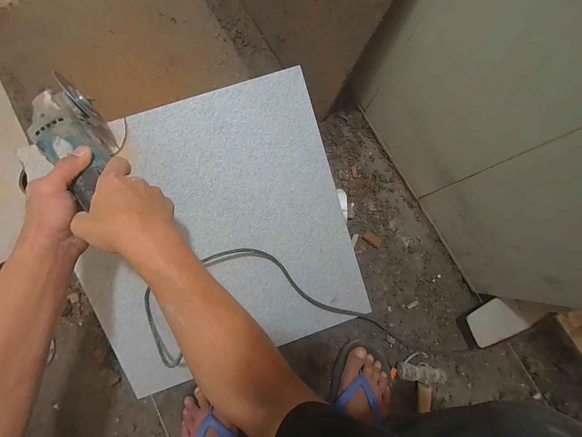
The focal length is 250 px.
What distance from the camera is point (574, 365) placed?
1.625ft

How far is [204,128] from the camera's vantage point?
17.09 inches

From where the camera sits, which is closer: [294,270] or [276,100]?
[276,100]

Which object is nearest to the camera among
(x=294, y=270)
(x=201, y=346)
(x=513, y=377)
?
(x=201, y=346)

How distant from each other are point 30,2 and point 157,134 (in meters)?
0.57

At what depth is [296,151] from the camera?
0.46 metres

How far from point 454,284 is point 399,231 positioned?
0.17 m

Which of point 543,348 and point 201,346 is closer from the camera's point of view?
point 201,346

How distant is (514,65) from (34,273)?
724mm

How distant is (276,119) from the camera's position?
44.5 cm

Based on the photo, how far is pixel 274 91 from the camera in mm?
438

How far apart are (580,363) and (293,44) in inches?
34.94

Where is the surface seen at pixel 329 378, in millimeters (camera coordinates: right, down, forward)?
(81, 333, 513)

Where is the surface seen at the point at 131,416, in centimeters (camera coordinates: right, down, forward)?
(-31.2, 38.6, 48.2)

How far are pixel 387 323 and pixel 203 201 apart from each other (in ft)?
1.52

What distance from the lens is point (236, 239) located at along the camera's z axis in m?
0.47

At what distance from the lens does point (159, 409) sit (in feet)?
1.61

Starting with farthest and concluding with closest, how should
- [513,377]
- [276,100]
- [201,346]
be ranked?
1. [513,377]
2. [276,100]
3. [201,346]

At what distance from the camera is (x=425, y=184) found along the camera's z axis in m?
0.55

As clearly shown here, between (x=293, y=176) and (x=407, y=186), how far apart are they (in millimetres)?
301

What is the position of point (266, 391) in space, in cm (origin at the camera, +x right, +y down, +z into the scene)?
(-2.5, 17.8, 25.3)

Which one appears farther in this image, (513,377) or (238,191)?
(513,377)

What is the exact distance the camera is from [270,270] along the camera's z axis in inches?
18.97
